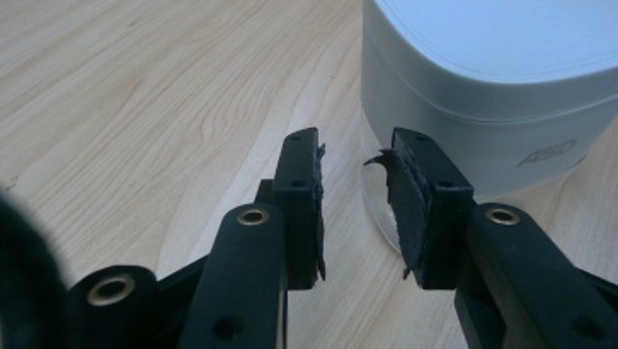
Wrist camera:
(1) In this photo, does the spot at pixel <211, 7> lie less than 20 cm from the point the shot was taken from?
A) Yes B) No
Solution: B
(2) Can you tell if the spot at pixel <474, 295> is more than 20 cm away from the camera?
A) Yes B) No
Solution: B
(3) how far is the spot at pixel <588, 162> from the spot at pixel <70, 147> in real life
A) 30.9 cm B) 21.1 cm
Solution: A
